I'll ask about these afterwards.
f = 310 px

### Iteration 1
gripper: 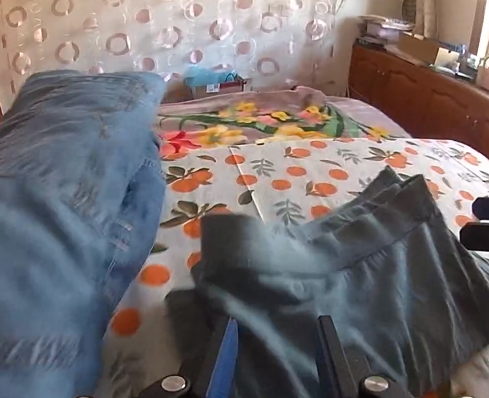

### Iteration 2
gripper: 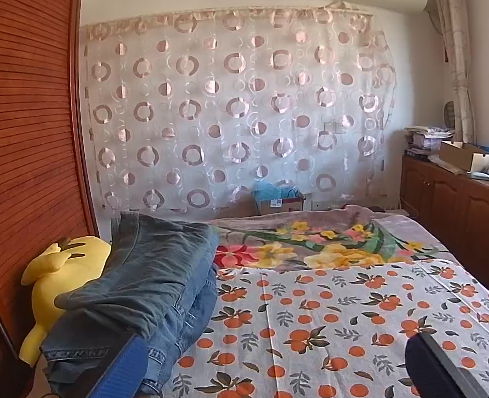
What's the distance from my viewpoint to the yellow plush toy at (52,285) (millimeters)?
~657 millimetres

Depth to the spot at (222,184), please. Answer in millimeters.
~2212 millimetres

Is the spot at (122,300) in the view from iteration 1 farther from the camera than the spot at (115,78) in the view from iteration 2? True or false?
False

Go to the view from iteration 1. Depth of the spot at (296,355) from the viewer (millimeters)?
~135 millimetres

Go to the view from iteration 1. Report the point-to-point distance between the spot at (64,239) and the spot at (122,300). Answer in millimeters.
~80 millimetres

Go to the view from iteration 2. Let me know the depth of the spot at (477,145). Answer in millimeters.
~1711 millimetres

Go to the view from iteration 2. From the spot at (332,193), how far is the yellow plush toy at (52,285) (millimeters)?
~1981 millimetres

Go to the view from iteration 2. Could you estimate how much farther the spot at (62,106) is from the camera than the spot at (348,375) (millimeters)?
~741 millimetres

